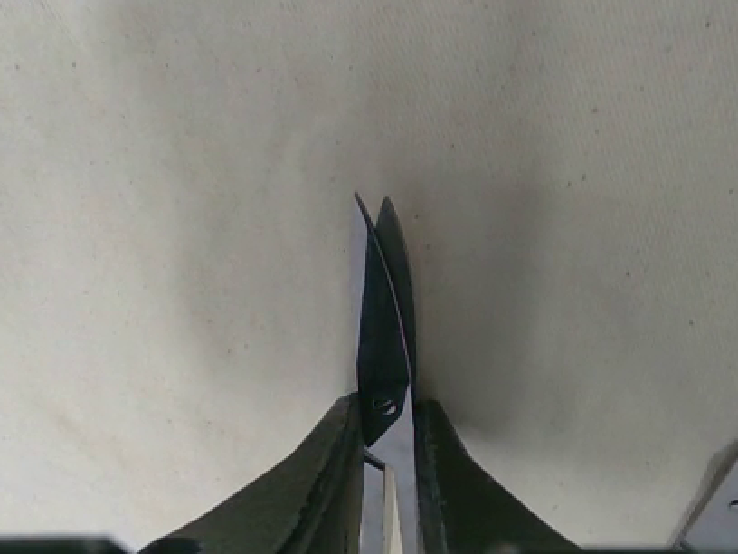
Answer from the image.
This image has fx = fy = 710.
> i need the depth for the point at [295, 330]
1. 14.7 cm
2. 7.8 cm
1
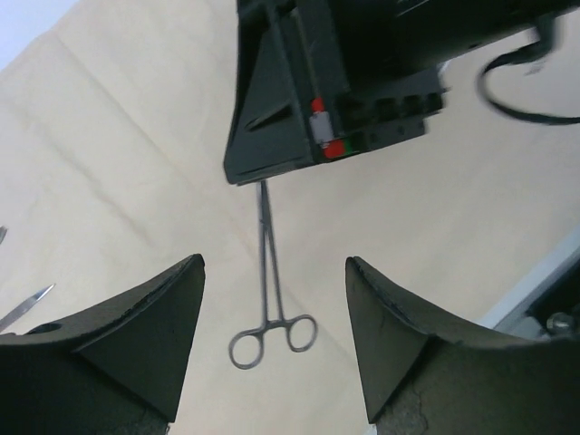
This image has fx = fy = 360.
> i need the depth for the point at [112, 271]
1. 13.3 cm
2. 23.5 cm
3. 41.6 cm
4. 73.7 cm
3
